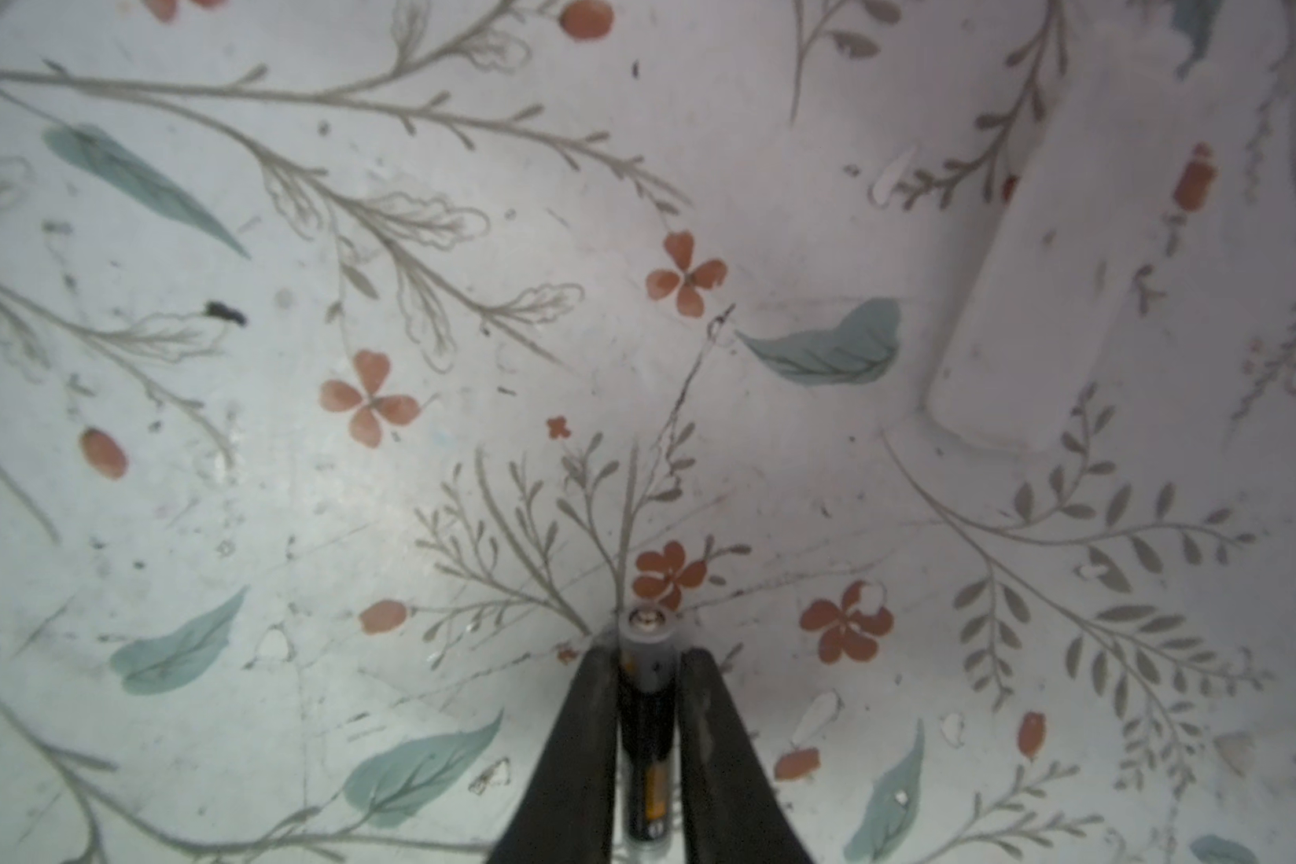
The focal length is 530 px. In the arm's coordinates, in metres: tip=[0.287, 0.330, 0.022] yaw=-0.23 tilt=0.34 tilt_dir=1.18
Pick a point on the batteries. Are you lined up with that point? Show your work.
Batteries: pixel (646, 725)
Spot straight below the gripper: (644, 681)
Gap right in the picture ≈ 0.000 m
Gap up in the picture ≈ -0.005 m
Picture right, in the arm's axes = (cos(yaw), sin(yaw)) = (cos(-0.23), sin(-0.23)) = (0.974, -0.228)
Picture up, in the arm's axes = (-sin(yaw), cos(yaw)) = (0.228, 0.974)
Move = gap right * picture right + gap up * picture up = 0.000 * (0.974, -0.228) + (-0.005) * (0.228, 0.974) = (-0.001, -0.005) m
Goal = tip + move = (0.287, 0.330) + (-0.001, -0.005) = (0.286, 0.325) m
Length of the move = sqrt((-0.001)^2 + (-0.005)^2) = 0.005 m
Lined up (within 0.02 m)? 0.005 < 0.02, so yes
